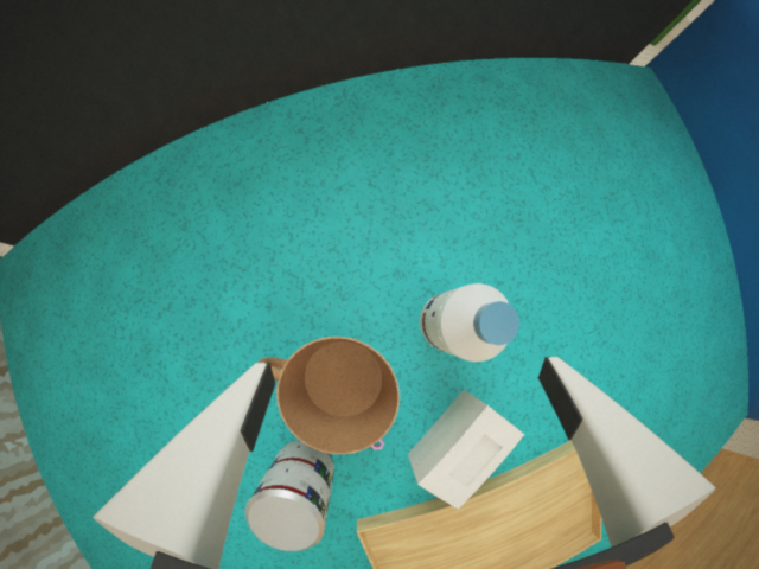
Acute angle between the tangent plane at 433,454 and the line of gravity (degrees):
0
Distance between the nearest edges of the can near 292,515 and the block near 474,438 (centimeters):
8
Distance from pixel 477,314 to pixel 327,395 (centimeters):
19
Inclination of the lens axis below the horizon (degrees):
83
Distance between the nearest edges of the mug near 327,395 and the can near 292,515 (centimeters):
3
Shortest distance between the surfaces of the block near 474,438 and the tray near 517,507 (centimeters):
3
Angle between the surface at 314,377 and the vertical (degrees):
90
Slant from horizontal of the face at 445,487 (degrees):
0
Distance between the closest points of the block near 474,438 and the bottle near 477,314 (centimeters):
5
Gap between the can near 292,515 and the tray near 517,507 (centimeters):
6
